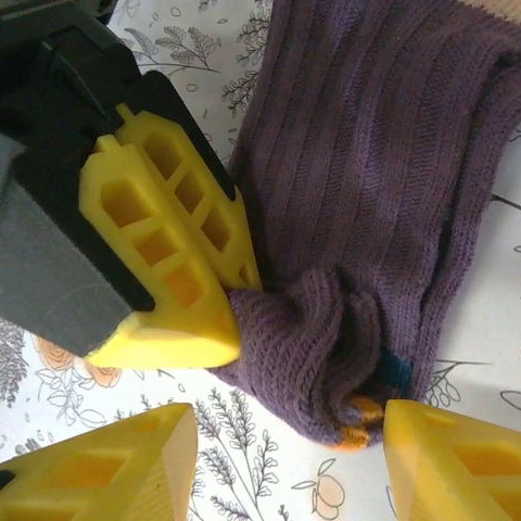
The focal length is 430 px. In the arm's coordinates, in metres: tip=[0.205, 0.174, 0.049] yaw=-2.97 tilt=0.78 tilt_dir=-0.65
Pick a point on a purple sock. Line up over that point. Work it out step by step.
Purple sock: pixel (369, 163)
Where the gripper would land: (296, 419)
Error right in the image: about 0.010 m
Error up in the image: about 0.063 m
Image right, in the arm's axes = (cos(yaw), sin(yaw)) = (cos(-2.97), sin(-2.97)) = (-0.985, -0.171)
Image up, in the arm's axes = (-sin(yaw), cos(yaw)) = (0.171, -0.985)
Move = error right * image right + error up * image up = 0.010 * (-0.985, -0.171) + 0.063 * (0.171, -0.985) = (0.001, -0.064) m
Target = tip + move = (0.205, 0.174) + (0.001, -0.064) = (0.206, 0.110) m
Distance to move = sqrt(0.001^2 + (-0.064)^2) = 0.064 m
Lined up to begin with (within 0.02 m)? 0.064 >= 0.02, so no
